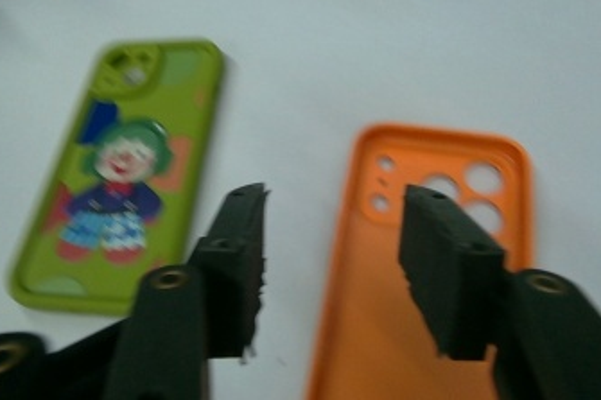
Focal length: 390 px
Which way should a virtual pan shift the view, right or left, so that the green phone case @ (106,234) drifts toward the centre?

left

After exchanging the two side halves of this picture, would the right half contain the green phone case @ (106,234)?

yes

